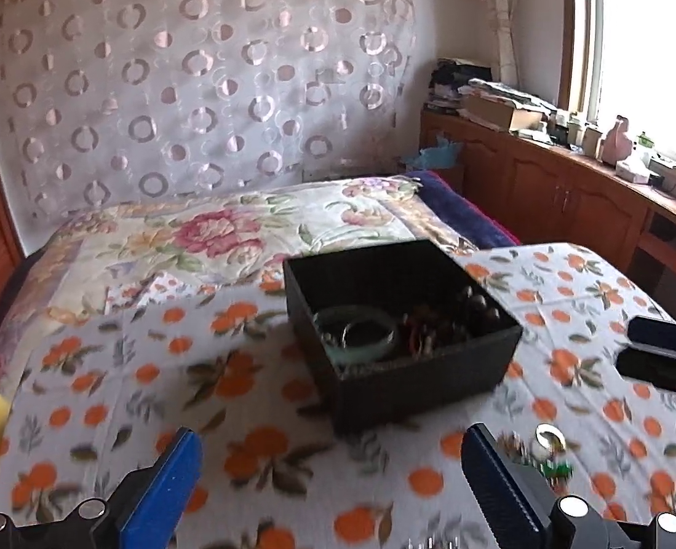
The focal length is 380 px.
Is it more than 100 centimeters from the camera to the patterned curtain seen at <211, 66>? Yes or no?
Yes.
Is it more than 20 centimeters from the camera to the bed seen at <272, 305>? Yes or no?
Yes.
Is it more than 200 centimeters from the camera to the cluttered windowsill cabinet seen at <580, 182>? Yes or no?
No.
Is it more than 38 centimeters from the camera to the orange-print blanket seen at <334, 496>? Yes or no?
No.
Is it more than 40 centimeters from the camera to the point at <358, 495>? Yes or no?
No.
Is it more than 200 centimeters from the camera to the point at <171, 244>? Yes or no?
No.
